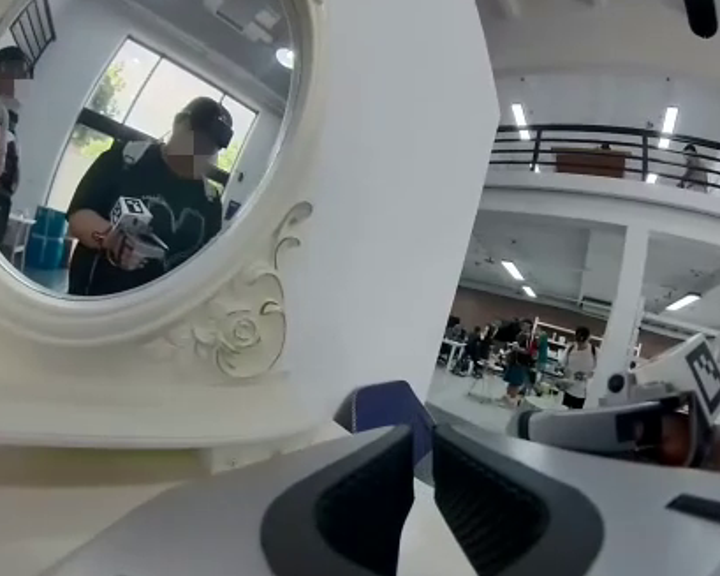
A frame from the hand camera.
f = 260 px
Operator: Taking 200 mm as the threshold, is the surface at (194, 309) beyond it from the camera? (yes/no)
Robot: yes
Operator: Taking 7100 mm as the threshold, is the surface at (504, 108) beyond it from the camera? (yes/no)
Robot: no
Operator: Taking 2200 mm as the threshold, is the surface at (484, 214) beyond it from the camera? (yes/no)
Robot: yes
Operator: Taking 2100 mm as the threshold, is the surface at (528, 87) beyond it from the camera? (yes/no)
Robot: yes
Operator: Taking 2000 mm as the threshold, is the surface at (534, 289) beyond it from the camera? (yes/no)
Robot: yes
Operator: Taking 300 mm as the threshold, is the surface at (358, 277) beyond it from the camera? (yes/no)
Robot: yes
